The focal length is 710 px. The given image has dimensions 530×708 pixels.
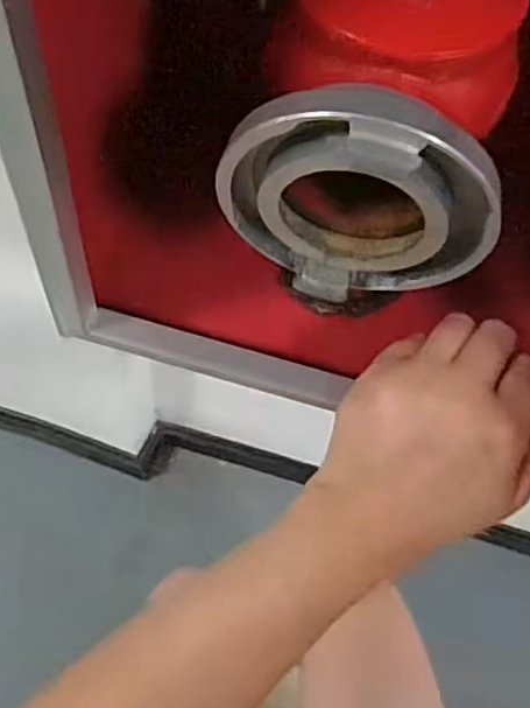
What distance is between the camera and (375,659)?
70.7cm

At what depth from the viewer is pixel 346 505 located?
0.357m

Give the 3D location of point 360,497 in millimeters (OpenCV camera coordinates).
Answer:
(44, 63, 354)

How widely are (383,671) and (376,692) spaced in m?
0.020

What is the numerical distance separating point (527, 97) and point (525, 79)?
0.035 feet

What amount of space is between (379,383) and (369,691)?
17.14 inches

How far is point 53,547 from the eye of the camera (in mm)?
1306

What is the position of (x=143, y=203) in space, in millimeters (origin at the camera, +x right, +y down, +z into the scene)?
(-69, -87, 391)

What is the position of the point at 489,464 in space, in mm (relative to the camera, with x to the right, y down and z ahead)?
(97, 44, 327)

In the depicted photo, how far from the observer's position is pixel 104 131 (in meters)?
0.364

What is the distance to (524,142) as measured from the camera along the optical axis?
0.425 meters

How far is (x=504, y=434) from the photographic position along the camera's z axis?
0.321 metres

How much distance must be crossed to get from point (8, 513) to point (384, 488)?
1073mm

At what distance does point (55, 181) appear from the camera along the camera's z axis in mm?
255

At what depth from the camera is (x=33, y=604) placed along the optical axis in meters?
1.279

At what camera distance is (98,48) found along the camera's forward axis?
33.8cm
